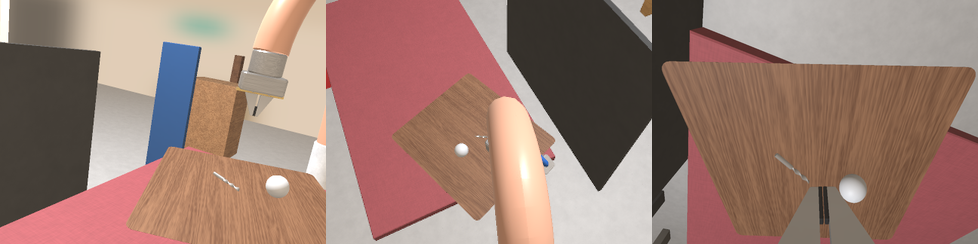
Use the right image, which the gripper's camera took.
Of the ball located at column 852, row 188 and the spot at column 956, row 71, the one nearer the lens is the spot at column 956, row 71.
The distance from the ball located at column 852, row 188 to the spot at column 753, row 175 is 0.17 meters.
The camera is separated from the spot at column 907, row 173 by 0.30 meters.
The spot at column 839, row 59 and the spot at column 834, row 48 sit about 0.06 meters from each other.
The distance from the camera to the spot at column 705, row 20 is 0.83 meters.
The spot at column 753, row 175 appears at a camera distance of 0.31 meters.
